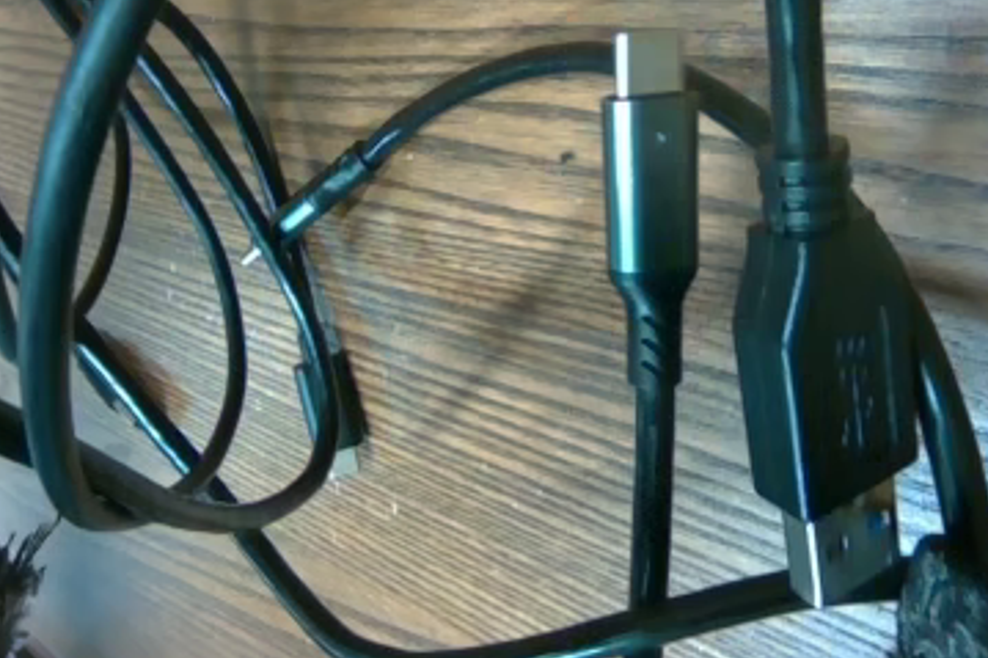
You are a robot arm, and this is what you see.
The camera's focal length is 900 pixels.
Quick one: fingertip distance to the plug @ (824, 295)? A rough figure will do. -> approx. 0.05 meters
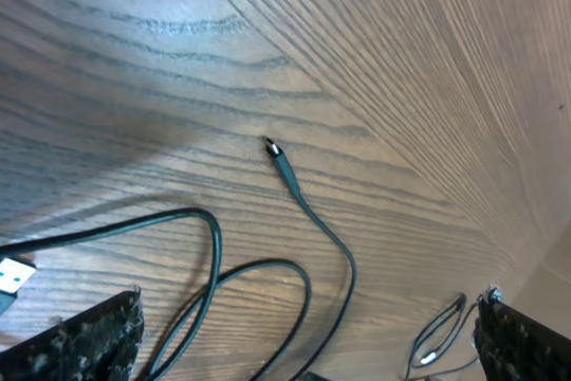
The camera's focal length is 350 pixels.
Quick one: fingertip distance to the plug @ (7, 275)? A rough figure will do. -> approx. 0.12 meters
